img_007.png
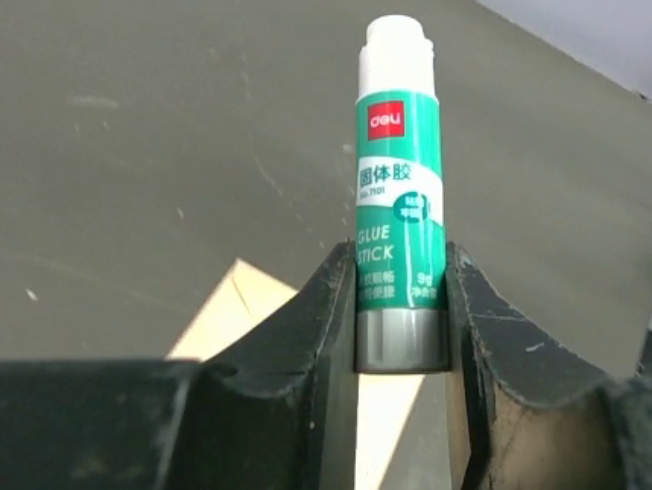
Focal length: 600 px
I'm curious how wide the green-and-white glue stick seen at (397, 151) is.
The green-and-white glue stick seen at (397, 151) is approximately 0.019 m in width.

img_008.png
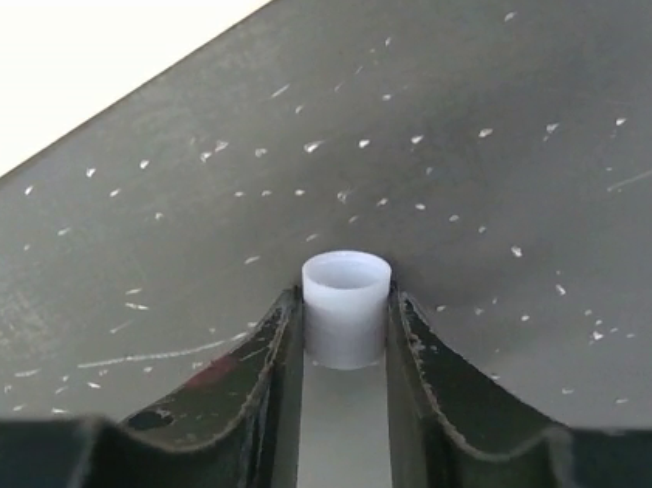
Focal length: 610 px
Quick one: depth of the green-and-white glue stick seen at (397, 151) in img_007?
The scene depth at the green-and-white glue stick seen at (397, 151) in img_007 is 0.133 m.

